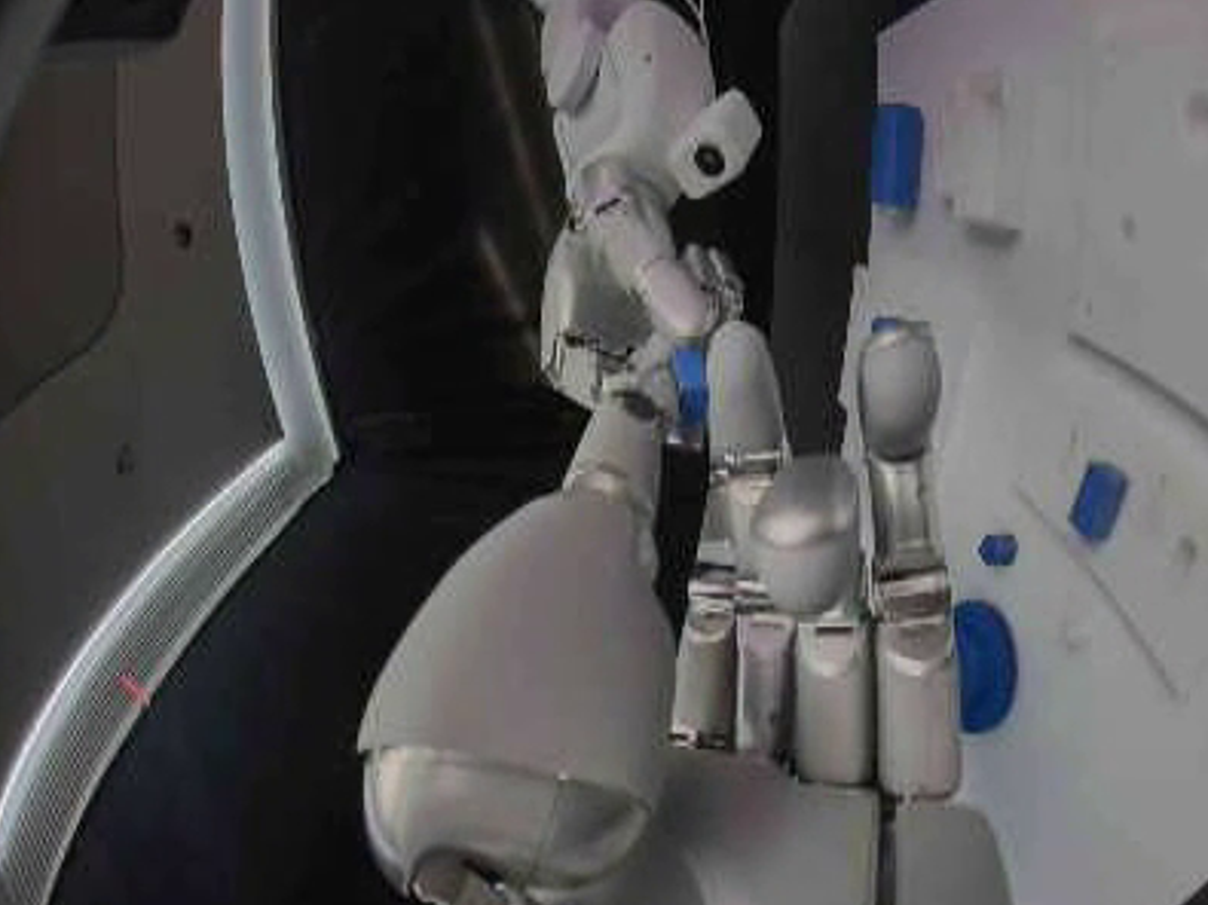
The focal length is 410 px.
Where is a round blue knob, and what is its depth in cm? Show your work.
Location: (983, 664)
Edge pixels: (982, 599), (992, 730)
Size in pixels = √((992 - 982)² + (730 - 599)²) = 131 px
True size ≈ 5.8 cm
Distance = focal length · true size / size in pixels = 410 · 5.8 / 131 = 18.2 cm
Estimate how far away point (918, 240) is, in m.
0.232
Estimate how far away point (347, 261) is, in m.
1.068
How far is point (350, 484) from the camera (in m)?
1.380
